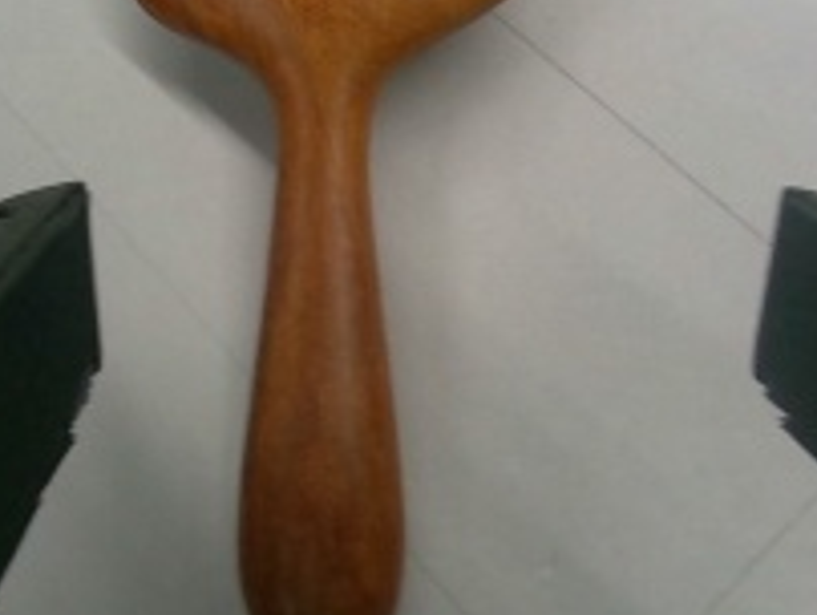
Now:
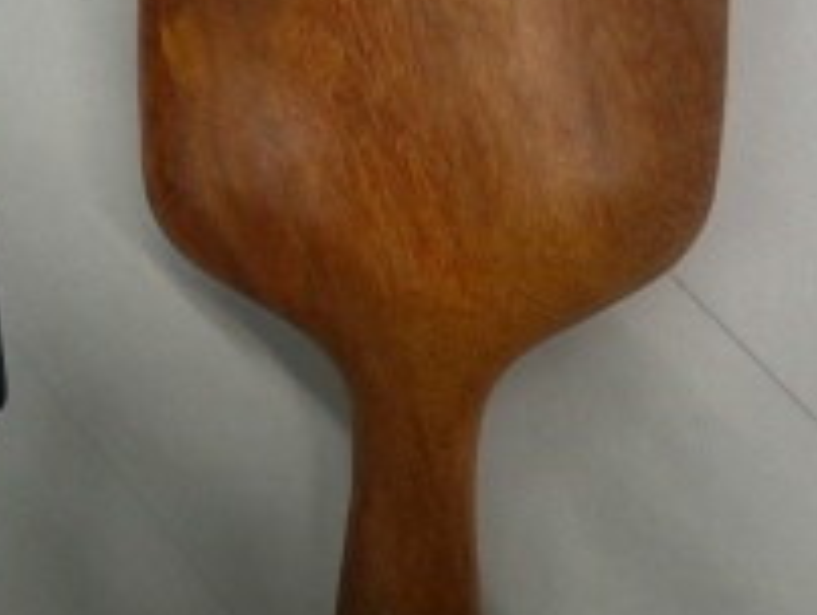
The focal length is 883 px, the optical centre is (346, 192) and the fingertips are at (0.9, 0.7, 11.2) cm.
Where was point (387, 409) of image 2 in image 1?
[294, 100]
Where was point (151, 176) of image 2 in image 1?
out of view
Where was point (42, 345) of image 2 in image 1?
[57, 134]
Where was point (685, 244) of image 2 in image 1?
out of view
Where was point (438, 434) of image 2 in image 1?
[333, 116]
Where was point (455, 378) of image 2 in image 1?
[342, 71]
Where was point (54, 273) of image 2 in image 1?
[67, 81]
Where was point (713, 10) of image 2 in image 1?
out of view
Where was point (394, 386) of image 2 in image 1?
[298, 81]
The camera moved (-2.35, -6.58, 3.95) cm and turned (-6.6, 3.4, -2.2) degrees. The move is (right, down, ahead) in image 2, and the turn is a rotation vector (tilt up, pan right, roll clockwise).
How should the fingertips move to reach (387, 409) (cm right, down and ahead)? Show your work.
Same point in image 1: (294, 100)
Lens distortion: small
Corrected for the turn = (294, 100) rotated by (6.6, -3.4, 2.2) degrees = (245, -8)
Shift in y = -8 − 409 = -417 px
Pixels from centre = -8 − 192 = -200 px
Depth = (focal length × move down − pixels from centre × move ahead) ÷ shift = (883 × (-6.58) − (-200) × 3.95) ÷ (-417) = (-5810.14 − (-790)) ÷ (-417) = -5020.14 ÷ (-417) = 12.0 cm
Right of the camera = (x − centre x) × depth ÷ focal length = (387 − 346) × 12.0 ÷ 883 = 0.6 cm
Down from the camera = (y − centre y) × depth ÷ focal length = (409 − 192) × 12.0 ÷ 883 = 2.9 cm
Offset = (right, down, depth) − fingertips = (0.6, 2.9, 12.0) − (0.9, 0.7, 11.2) = (-0.3, 2.2, 0.8) cm
Between the fingers? no
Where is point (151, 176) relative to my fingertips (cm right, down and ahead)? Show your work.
Same point in image 1: out of view, so can't triangulate
Depth ≈ 12.6 cm
Right of the camera = (x − centre x) × depth ÷ focal length = (151 − 346) × 12.6 ÷ 883 = -2.8 cm
Down from the camera = (y − centre y) × depth ÷ focal length = (176 − 192) × 12.6 ÷ 883 = -0.2 cm
Offset = (right, down, depth) − fingertips = (-2.8, -0.2, 12.6) − (0.9, 0.7, 11.2) = (-3.7, -0.9, 1.4) cm
Between the fingers? no
